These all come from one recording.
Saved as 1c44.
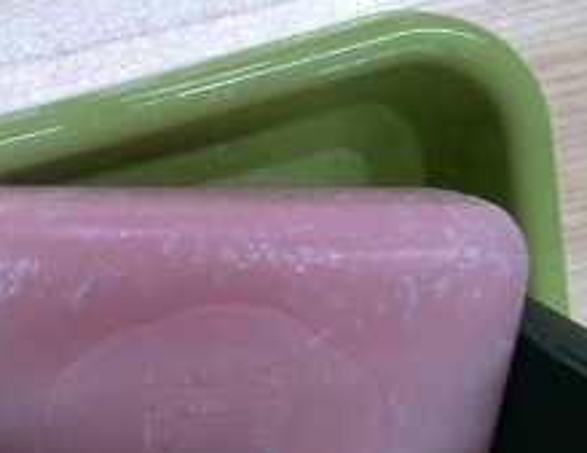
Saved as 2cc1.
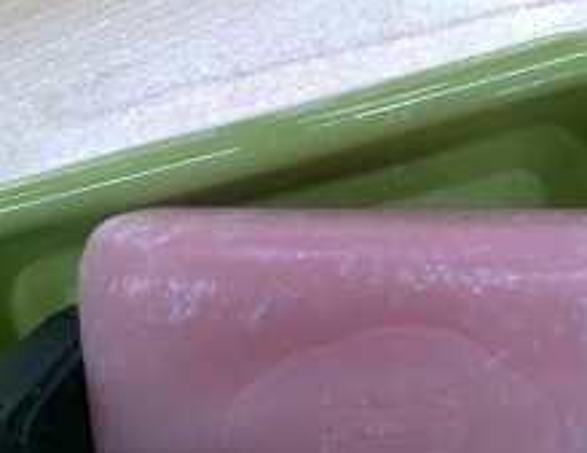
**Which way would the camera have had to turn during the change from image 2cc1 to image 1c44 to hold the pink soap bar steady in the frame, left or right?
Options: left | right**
left

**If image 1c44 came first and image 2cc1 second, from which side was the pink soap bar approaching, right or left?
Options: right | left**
left

